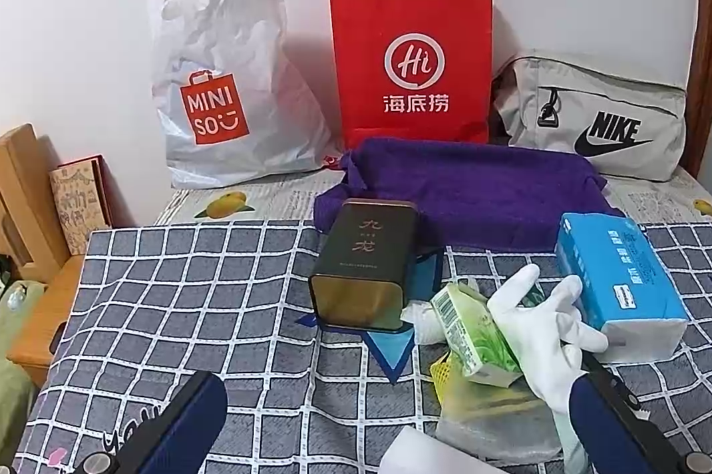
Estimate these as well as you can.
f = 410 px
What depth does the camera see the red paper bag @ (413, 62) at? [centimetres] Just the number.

53.9

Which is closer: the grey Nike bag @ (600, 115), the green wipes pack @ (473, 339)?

green wipes pack

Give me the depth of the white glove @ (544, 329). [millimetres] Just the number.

252

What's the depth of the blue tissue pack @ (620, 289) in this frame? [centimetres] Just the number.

30.9

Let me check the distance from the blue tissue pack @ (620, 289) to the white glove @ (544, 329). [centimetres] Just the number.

11.0

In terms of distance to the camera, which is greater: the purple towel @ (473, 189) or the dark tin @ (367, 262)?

purple towel

